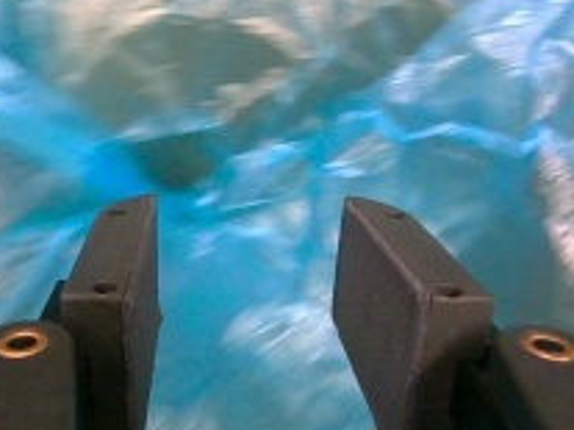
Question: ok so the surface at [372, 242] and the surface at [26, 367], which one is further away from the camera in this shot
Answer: the surface at [372, 242]

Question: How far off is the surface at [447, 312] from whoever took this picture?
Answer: 7.7 cm

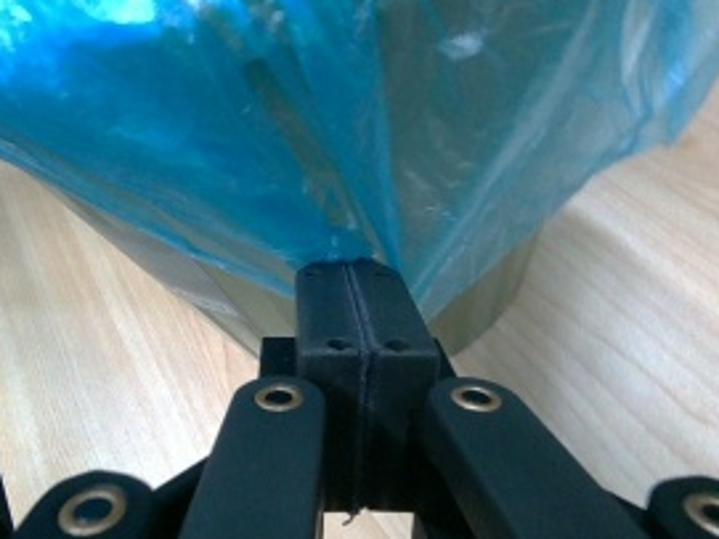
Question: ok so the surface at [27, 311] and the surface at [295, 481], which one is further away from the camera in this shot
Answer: the surface at [27, 311]

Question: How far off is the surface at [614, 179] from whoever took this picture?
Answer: 28.0 cm

